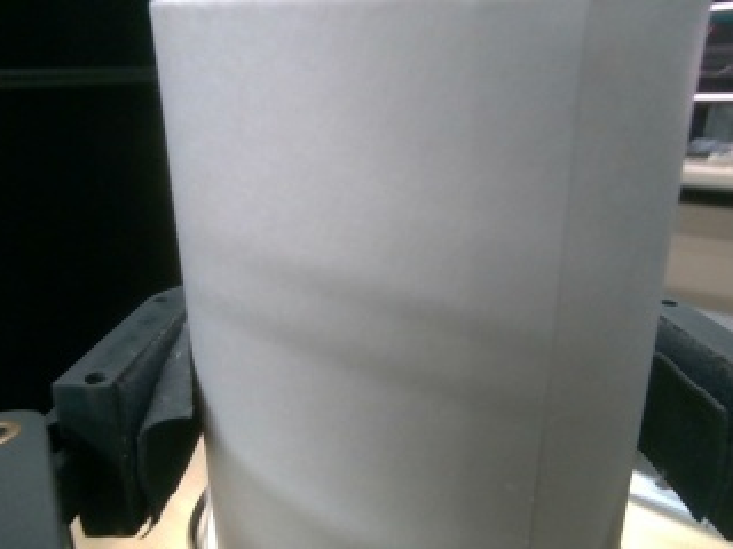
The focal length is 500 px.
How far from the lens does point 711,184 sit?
1369 mm

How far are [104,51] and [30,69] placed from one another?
209 millimetres

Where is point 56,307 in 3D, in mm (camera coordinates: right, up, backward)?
(-725, -78, -1145)

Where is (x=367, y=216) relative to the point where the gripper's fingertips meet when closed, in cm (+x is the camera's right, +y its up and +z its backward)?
(-0.7, 1.2, 6.4)

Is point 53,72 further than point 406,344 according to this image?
Yes

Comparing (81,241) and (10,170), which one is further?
(81,241)

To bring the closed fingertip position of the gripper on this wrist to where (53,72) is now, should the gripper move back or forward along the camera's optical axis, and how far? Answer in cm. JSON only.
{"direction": "forward", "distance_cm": 101.0}

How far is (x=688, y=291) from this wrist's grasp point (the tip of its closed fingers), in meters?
1.736

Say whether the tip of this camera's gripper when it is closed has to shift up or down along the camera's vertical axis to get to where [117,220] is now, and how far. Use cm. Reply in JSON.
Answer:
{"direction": "up", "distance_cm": 14.6}

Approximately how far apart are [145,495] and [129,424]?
0.036 feet

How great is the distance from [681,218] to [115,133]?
1.607m

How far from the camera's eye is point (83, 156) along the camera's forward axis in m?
1.195

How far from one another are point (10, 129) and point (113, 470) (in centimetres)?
128.2

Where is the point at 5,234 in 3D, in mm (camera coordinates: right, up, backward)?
(-775, 86, -1050)

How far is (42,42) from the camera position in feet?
3.669

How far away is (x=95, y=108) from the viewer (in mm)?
1216

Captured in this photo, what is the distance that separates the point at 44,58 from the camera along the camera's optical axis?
1.124 m

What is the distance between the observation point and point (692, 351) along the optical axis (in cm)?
7.4

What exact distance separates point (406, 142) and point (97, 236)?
136.4 centimetres

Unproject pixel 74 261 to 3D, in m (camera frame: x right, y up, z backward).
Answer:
(-0.702, 0.030, -1.181)

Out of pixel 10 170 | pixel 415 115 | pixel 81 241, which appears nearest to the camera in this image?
pixel 415 115

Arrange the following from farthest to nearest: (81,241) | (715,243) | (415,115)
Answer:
1. (715,243)
2. (81,241)
3. (415,115)

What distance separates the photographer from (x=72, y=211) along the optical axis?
1171mm

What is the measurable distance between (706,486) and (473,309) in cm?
4.9

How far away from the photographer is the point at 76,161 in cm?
118.1

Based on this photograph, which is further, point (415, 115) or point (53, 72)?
point (53, 72)

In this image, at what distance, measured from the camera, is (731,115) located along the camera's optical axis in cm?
184.0
